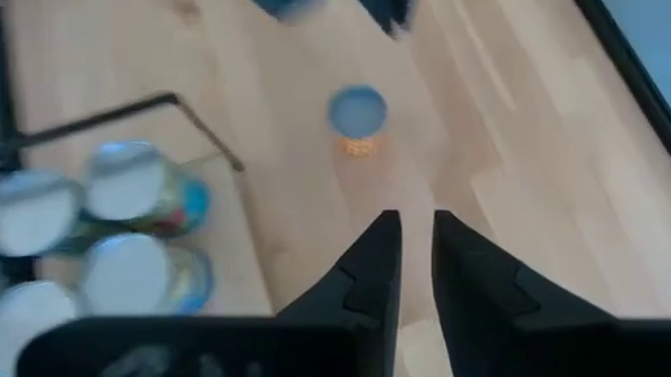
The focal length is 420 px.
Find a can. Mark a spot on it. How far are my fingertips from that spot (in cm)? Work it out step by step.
Where the fingertips would meet: at (422, 229), depth ~ 10.9 cm
Can: at (144, 195), depth ~ 33.3 cm
Forward = object depth - fingertip depth = 33.3 - 10.9 = 22.4 cm
Right of the fingertips ~ -19.8 cm
Down from the fingertips ~ 1.2 cm
Straight-line distance = sqrt(forward**2 + right**2 + down**2) = sqrt(22.4**2 + (-19.8)**2 + 1.2**2) = 29.9 cm
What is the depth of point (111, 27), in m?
0.54
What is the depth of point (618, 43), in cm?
53.7
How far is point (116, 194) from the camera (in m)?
0.33
